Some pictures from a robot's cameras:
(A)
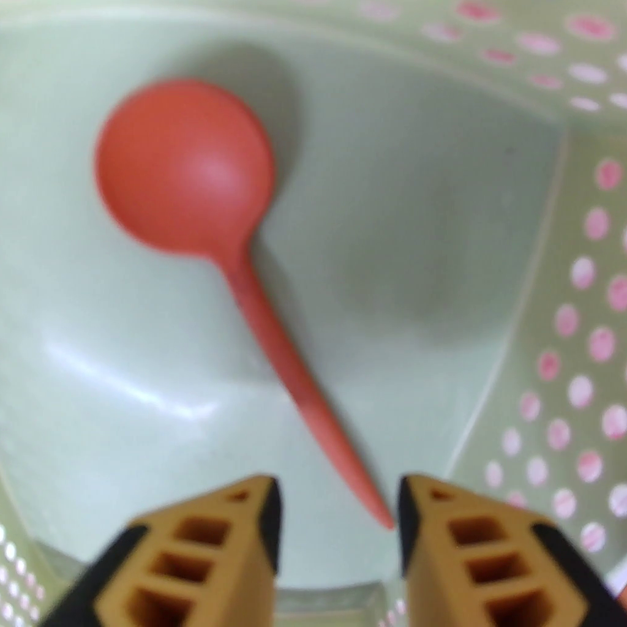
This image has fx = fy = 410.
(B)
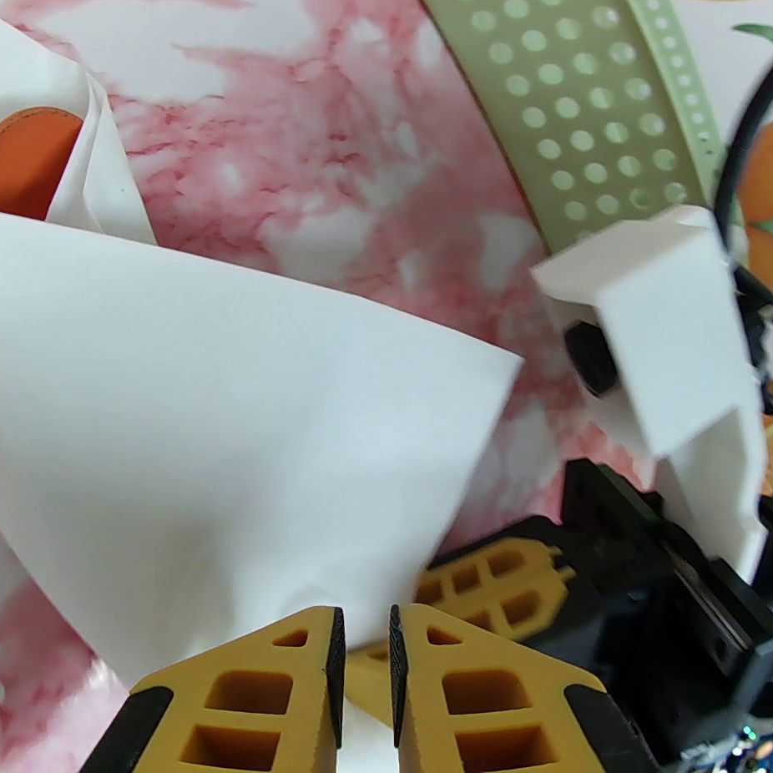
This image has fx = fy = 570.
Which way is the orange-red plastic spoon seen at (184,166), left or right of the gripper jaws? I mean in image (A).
left
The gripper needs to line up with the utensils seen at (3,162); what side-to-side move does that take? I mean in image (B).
0.058m to the left
